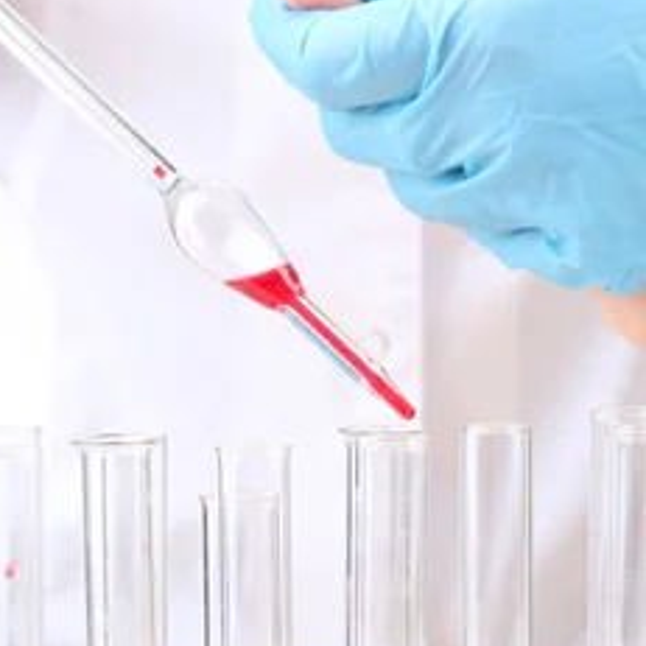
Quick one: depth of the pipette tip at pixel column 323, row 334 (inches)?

31.3

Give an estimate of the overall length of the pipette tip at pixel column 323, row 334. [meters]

0.051

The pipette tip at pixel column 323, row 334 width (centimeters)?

0.7

